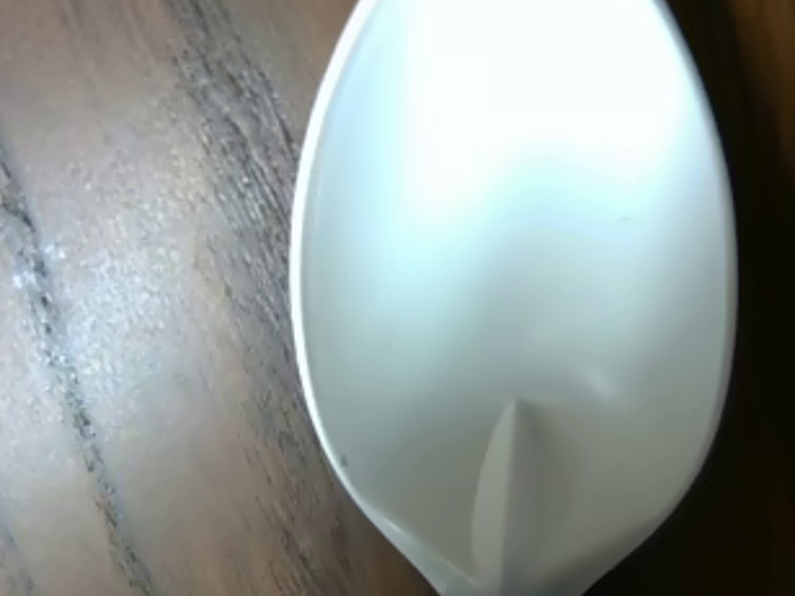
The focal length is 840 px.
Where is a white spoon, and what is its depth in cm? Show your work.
Position in the image: (514, 220)
Endpoints: (292, 278), (734, 278)
Apparent span = 734 - 292 = 442 px
Real span ~ 4.0 cm
Depth = focal length * real span / apparent span = 840 * 4.0 / 442 = 7.6 cm
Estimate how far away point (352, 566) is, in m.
0.09
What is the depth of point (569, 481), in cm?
8.2
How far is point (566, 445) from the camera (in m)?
0.08
